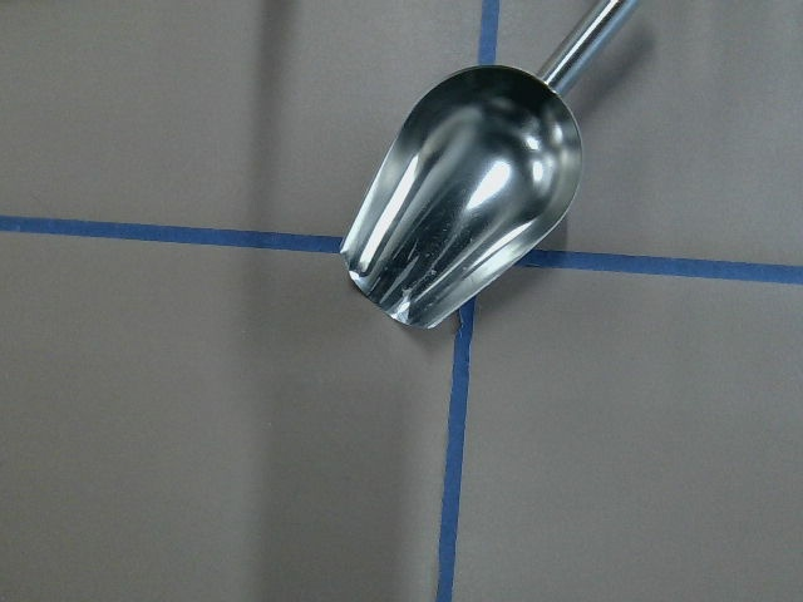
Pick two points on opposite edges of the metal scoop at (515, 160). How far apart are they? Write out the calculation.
True size ~ 9.4 cm
Edges: (417, 104), (575, 194)
Size in pixels = sqrt((575 - 417)**2 + (194 - 104)**2) = 182 px
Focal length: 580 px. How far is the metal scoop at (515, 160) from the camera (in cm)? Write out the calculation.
Distance = focal length * true size / size in pixels = 580 * 9.4 / 182 = 30.0 cm
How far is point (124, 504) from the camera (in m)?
0.359
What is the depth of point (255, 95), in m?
0.354
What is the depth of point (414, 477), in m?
0.340
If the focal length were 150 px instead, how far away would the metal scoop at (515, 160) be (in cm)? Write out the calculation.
Distance = focal length * true size / size in pixels = 150 * 9.4 / 182 = 7.7 cm
